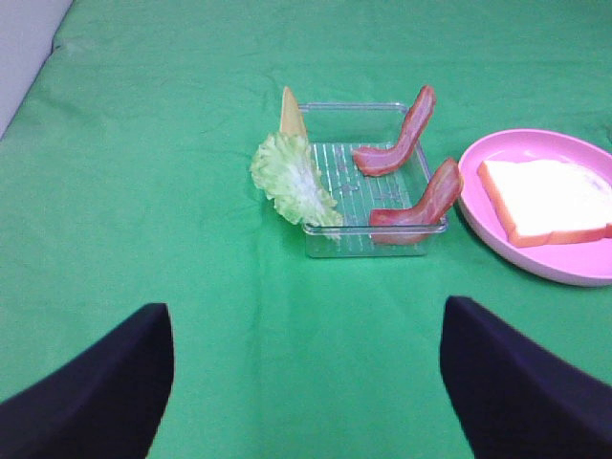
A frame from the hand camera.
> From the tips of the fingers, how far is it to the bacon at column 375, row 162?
Roughly 44.3 centimetres.
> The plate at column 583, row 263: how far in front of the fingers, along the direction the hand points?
Roughly 31.1 centimetres.
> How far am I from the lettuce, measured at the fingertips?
Roughly 32.9 centimetres.
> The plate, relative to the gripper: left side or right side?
Right.
